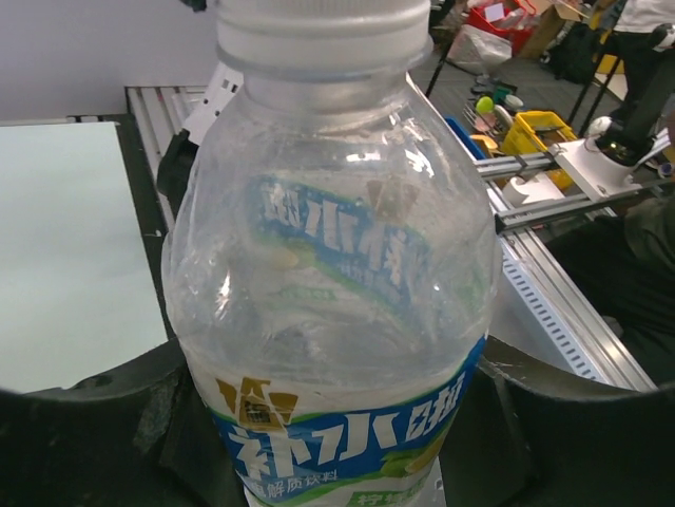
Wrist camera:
The 3D distance between pixel (306, 466) and pixel (238, 405) comes to 0.018 meters.
The 3D distance between pixel (308, 203) and pixel (484, 143) comes to 2.346 meters.
The 3D distance between pixel (544, 370) and pixel (473, 76) comes to 3.290 meters.
The range from the camera to pixel (544, 370) is 0.083 meters.
